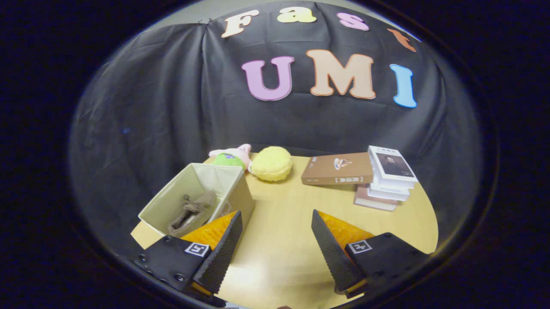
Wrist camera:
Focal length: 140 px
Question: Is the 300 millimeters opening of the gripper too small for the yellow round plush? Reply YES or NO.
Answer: NO

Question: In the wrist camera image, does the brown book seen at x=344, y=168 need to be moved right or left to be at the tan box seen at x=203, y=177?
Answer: left

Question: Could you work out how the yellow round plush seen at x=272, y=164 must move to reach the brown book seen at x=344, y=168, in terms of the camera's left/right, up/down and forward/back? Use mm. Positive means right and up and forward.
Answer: 246, -16, -44

